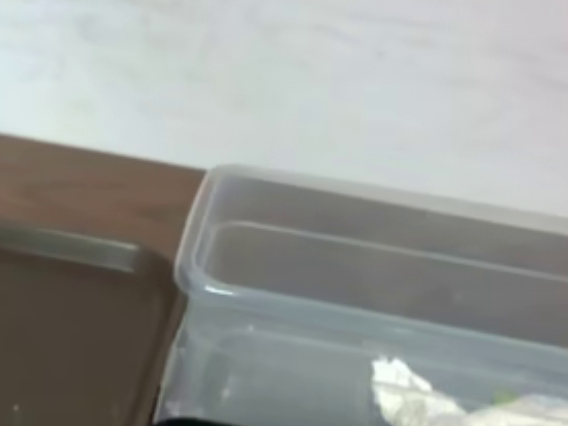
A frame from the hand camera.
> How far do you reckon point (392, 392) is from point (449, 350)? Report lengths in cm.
7.0 cm
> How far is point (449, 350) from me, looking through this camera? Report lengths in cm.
41.4 cm
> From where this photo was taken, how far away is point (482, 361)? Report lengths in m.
0.412 m
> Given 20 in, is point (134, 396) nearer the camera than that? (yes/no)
Yes
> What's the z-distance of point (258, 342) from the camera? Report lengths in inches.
15.6 in
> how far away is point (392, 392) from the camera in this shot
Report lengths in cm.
35.8 cm
